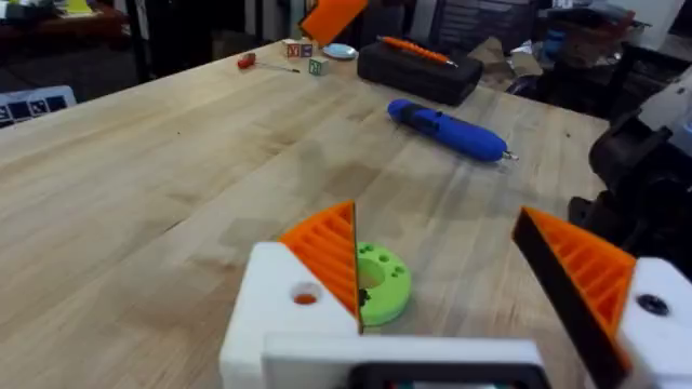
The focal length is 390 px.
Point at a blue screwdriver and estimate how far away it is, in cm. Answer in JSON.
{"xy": [455, 133], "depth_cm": 59.9}
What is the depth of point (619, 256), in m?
0.13
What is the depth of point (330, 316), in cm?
10.2
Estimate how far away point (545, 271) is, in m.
0.14
